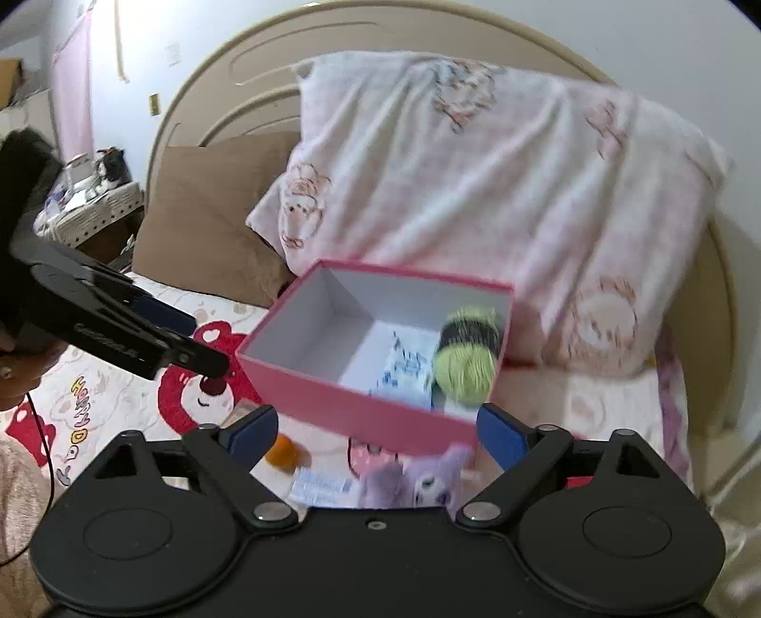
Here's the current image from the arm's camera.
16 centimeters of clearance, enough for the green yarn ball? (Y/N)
Y.
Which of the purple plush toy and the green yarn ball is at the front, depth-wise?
The purple plush toy.
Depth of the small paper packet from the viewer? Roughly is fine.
35 centimeters.
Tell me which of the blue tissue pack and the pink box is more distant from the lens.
The blue tissue pack.
